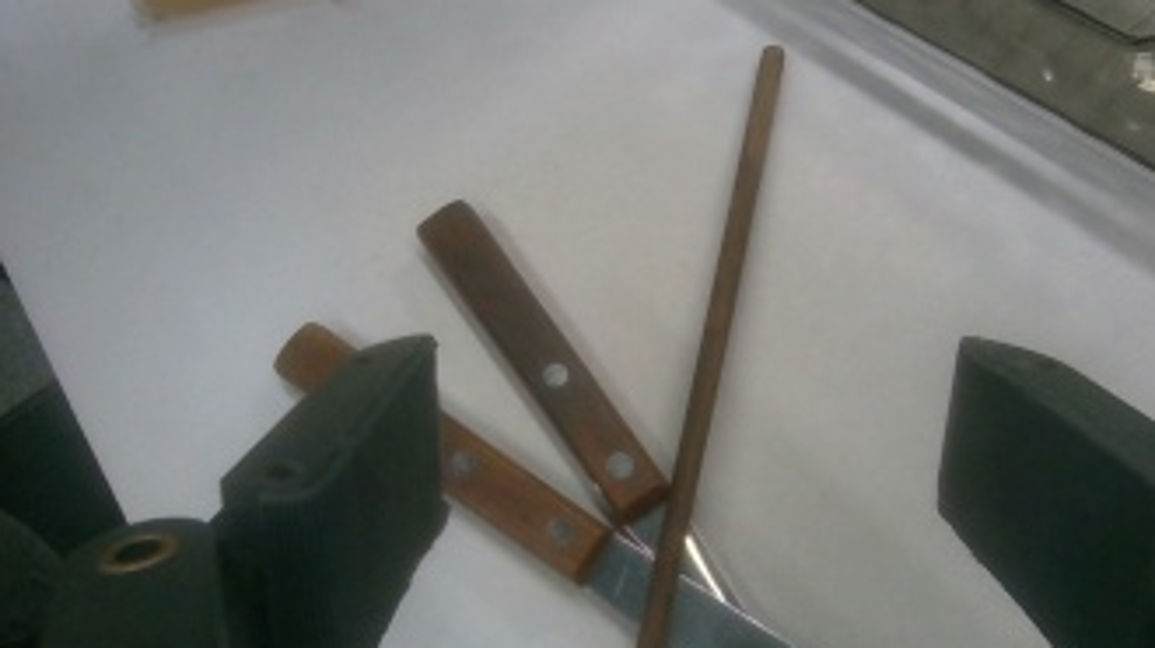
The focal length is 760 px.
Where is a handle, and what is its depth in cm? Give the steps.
Position in the image: (495, 295)
Edge pixels: (520, 376), (566, 344)
Size in the image = √((566 - 520)² + (376 - 344)²) = 56 px
Physical size ≈ 1.3 cm
Depth = focal length · physical size / size in the image = 760 · 1.3 / 56 = 17.6 cm
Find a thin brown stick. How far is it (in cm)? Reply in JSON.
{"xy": [652, 642], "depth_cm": 15.4}
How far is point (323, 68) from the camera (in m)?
0.25
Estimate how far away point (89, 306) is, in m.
0.22
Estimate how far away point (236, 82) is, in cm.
25.3
